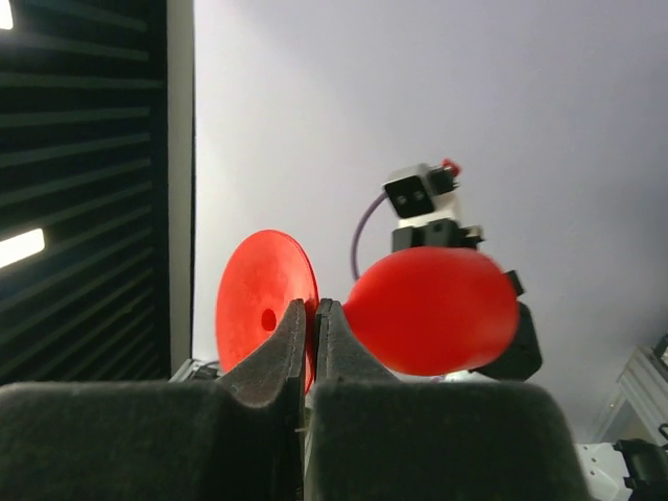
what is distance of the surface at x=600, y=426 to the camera 33.3 inches
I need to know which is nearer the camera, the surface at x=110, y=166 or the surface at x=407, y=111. The surface at x=407, y=111
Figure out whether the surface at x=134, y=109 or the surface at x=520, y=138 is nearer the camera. The surface at x=520, y=138
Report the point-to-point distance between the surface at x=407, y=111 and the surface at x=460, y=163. 5.0 inches
